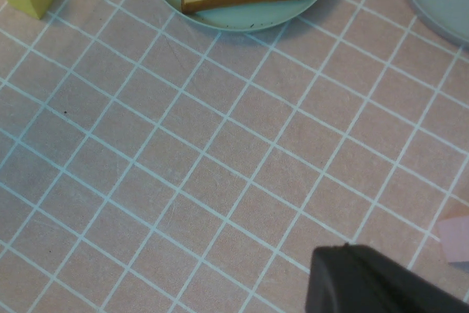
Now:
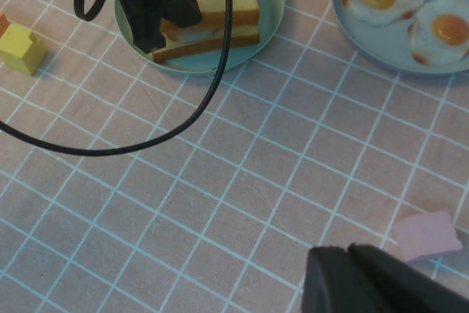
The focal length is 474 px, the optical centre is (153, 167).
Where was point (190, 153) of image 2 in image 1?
[219, 125]
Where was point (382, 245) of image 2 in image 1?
[423, 241]
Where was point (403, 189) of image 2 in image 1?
[452, 181]
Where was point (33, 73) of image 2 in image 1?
[41, 16]
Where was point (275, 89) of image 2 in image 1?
[320, 55]
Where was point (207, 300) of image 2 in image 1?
[229, 290]
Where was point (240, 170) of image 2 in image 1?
[274, 148]
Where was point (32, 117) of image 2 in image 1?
[40, 70]
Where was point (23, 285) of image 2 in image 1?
[29, 262]
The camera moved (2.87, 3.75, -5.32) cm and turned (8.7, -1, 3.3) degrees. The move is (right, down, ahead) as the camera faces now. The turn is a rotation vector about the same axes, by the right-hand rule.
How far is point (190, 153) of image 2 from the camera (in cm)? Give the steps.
In image 1: (219, 125)
Lens distortion: small
Corrected for the turn = (219, 125) rotated by (-8.7, 1, -3.3) degrees = (227, 193)
Shift in y = 193 - 153 = 40 px
Pixels from centre = 193 - 167 = 26 px
Depth = (focal length * move down - pixels from centre * move ahead) / shift = (474 * 3.75 - 26 * (-5.32)) / 40 = (1777.5 - (-138.32)) / 40 = 1915.82 / 40 = 47.9 cm
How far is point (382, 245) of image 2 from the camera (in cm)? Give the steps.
In image 1: (423, 241)
Lens distortion: small
Corrected for the turn = (423, 241) rotated by (-8.7, 1, -3.3) degrees = (450, 301)
Shift in x = 450 - 382 = 68 px
Pixels from centre = 450 - 153 = 297 px
Depth = (focal length * move right - pixels from centre * move ahead) / shift = (474 * 2.87 - 297 * (-5.32)) / 68 = (1360.38 - (-1580.04)) / 68 = 2940.42 / 68 = 43.2 cm
